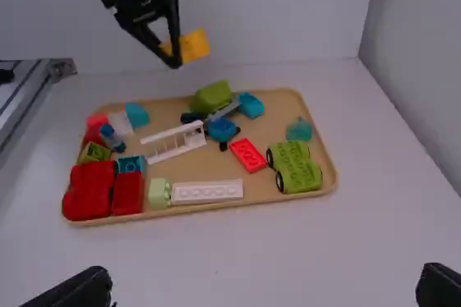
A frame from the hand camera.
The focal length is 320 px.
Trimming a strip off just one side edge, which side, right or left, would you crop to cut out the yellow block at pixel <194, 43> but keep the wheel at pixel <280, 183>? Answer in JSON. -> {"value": "left"}
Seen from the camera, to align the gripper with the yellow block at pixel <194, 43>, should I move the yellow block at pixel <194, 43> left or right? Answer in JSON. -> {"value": "right"}
